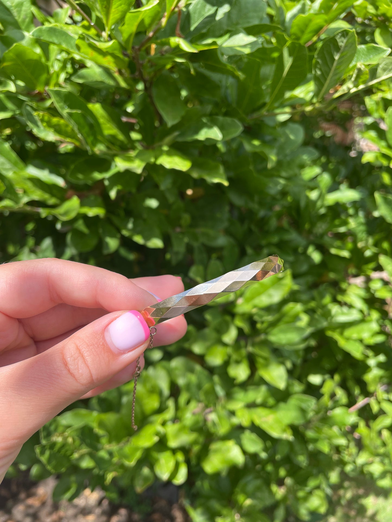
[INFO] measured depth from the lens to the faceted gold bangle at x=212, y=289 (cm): 14.3
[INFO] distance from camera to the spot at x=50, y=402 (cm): 16.0
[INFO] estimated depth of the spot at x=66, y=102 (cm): 17.9
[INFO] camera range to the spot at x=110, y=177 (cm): 20.7
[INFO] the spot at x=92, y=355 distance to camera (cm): 16.3
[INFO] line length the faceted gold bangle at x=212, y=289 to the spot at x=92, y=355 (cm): 5.6
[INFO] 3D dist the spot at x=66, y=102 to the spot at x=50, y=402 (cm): 12.2
